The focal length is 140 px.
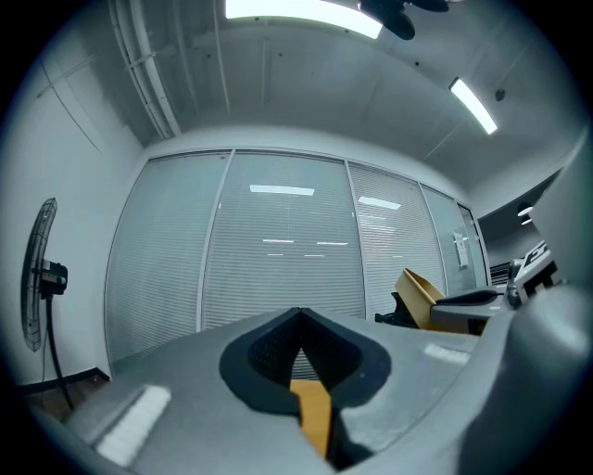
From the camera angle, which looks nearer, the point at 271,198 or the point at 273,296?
the point at 273,296

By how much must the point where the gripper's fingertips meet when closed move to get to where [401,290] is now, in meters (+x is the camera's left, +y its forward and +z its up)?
(-0.192, 0.115, -0.047)

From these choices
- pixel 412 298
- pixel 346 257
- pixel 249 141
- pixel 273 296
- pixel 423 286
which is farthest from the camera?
pixel 249 141

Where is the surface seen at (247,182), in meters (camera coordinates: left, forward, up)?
(0.380, 0.982, 0.432)

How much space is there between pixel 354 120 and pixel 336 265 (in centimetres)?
198.6

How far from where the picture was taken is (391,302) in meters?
0.863

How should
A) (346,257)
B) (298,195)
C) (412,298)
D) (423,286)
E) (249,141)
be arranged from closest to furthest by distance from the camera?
(412,298) → (423,286) → (346,257) → (298,195) → (249,141)

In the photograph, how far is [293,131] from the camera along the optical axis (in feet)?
4.066

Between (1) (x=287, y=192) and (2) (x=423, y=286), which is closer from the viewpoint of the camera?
(2) (x=423, y=286)

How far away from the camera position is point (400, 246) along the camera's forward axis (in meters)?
1.022

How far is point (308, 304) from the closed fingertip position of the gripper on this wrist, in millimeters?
763

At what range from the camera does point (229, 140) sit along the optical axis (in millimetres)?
1093

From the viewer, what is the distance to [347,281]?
869mm

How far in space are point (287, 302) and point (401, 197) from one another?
1.448m

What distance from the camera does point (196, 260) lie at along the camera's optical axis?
0.764 m

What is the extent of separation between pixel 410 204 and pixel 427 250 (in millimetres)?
494

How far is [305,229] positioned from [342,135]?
1275 mm

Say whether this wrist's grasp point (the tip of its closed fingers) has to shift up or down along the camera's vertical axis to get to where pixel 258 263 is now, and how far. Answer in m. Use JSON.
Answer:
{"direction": "down", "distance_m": 0.097}

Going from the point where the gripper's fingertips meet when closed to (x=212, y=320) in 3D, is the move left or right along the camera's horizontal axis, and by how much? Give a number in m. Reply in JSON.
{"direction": "left", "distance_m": 0.510}

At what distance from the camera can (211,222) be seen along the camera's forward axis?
843mm

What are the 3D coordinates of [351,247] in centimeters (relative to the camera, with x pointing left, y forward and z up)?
(-37.7, 94.6, -5.7)

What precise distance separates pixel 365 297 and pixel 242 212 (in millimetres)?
1010

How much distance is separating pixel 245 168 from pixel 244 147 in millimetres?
259

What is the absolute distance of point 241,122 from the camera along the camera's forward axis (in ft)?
3.915

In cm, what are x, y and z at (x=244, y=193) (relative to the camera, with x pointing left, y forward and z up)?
(39.1, 95.0, 33.3)

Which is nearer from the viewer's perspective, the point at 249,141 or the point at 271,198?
the point at 271,198

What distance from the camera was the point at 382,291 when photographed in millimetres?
879
